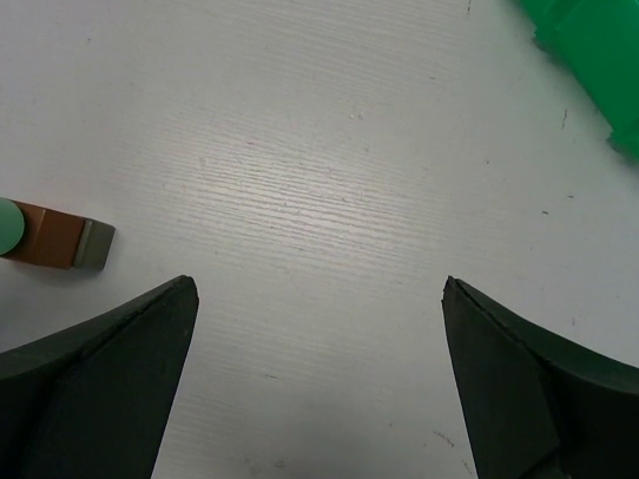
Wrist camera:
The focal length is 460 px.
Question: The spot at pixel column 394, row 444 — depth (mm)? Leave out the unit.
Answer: 282

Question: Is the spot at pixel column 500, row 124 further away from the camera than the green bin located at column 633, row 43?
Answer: Yes.

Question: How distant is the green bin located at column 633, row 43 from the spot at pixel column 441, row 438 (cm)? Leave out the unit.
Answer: 26.1

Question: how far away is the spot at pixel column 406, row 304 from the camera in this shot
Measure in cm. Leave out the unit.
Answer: 29.3

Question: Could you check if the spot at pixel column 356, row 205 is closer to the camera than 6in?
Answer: No.

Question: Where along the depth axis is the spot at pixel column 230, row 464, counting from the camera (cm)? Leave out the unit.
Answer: 27.9

